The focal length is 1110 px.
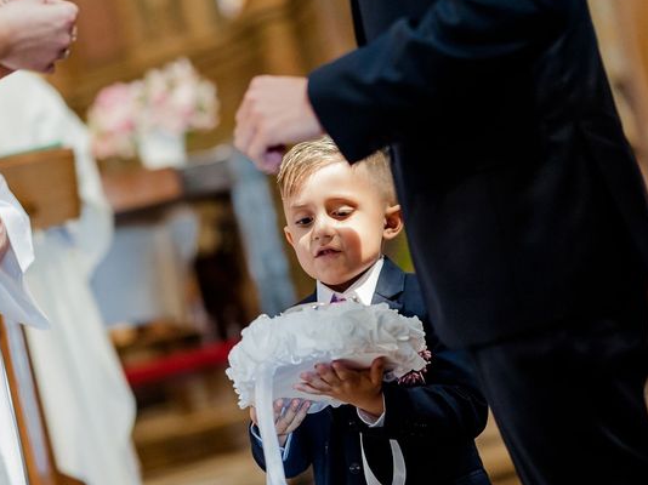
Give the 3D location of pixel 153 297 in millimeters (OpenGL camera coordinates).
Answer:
(-1005, -325, -6515)

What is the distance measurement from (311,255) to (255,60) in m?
9.28

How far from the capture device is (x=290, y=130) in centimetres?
132

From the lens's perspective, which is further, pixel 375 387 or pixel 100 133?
pixel 100 133

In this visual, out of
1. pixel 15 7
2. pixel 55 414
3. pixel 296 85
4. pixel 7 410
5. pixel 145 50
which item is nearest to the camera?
pixel 296 85

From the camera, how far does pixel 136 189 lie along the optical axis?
19.9 ft

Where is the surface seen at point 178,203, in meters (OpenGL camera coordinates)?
(-0.85, 0.23, -6.44)

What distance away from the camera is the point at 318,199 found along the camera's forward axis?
1810 mm

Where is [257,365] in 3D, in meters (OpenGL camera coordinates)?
(-0.09, -0.17, -1.56)

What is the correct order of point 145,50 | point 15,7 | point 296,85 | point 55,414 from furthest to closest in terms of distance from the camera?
point 145,50 → point 55,414 → point 15,7 → point 296,85

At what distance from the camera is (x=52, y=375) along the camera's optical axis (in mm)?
4107

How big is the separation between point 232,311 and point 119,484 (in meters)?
2.55

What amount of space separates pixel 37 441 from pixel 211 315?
3.08 meters

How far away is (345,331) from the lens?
153cm

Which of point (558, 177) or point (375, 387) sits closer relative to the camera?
point (558, 177)

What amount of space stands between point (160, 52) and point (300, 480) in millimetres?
7387

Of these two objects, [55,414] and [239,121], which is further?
[55,414]

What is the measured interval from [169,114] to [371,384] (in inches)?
196

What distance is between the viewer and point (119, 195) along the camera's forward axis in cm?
606

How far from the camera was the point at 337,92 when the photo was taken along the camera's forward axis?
1290mm

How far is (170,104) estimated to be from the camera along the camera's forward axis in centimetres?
639

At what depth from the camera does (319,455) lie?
1.84 m

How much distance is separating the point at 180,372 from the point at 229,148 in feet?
4.46
